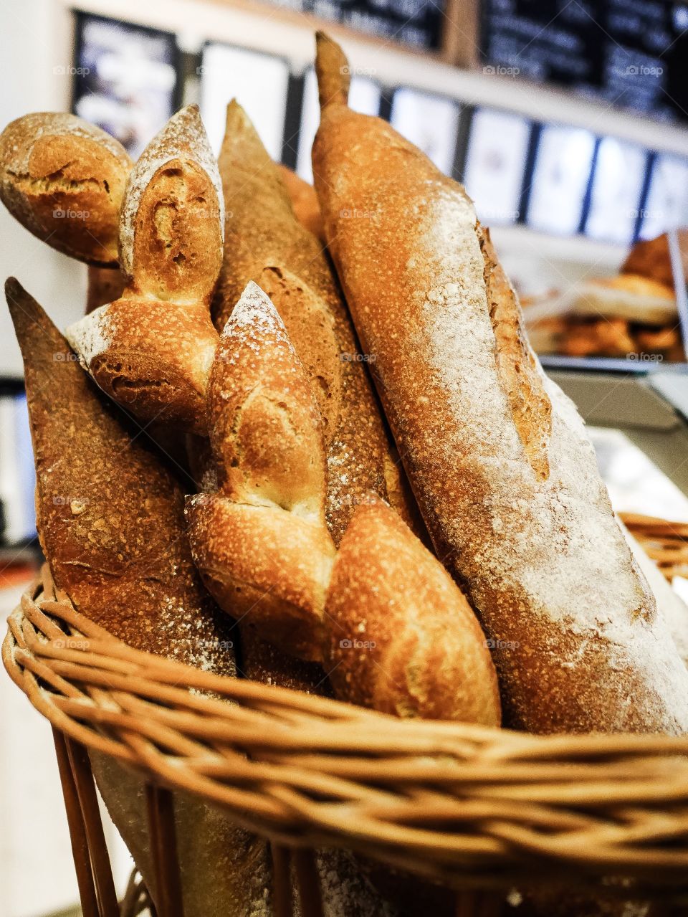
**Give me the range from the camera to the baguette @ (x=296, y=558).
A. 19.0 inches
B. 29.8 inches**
A

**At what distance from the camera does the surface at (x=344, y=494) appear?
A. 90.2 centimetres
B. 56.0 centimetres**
B

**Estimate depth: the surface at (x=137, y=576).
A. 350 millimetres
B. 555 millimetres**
B

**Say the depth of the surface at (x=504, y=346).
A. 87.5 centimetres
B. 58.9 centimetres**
B

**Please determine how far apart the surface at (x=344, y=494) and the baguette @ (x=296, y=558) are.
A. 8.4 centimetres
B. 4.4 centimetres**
A

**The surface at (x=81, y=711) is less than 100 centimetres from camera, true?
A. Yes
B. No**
A

